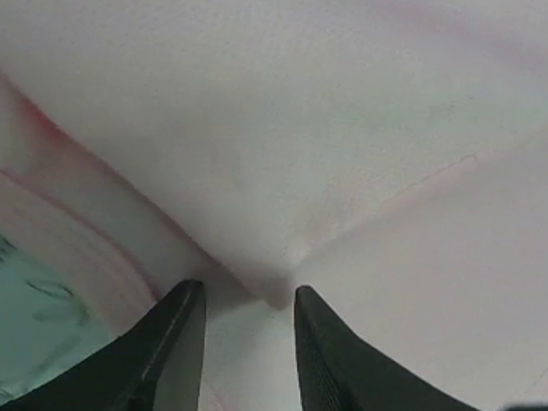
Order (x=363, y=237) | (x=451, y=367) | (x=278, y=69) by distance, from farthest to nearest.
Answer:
(x=451, y=367) → (x=363, y=237) → (x=278, y=69)

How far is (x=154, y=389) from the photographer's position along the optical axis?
8.2 centimetres

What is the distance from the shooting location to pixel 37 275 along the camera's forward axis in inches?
5.19

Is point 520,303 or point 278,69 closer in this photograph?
point 278,69

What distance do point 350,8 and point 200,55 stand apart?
0.113 feet

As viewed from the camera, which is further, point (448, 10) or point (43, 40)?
point (448, 10)

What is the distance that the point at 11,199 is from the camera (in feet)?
0.396

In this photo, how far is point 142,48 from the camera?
0.388ft

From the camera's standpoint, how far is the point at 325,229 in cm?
15.4

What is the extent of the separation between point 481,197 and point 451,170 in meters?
0.016

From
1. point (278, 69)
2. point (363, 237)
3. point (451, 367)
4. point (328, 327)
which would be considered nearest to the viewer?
point (328, 327)

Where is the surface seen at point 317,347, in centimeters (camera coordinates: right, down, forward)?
(0.7, 2.3, 10.1)

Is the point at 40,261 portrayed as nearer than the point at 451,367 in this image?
Yes

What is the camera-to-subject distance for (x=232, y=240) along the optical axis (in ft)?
0.472

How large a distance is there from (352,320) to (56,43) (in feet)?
0.341

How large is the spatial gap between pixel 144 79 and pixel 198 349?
0.193 feet

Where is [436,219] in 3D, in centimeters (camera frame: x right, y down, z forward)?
(4.4, 0.4, 17.0)

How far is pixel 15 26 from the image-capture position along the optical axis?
0.355ft

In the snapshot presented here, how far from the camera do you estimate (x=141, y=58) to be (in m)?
0.119

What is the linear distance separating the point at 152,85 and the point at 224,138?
0.020m

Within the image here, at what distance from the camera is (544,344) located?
20.4cm

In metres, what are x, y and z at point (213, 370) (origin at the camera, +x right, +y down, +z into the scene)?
(-0.016, 0.043, 0.163)
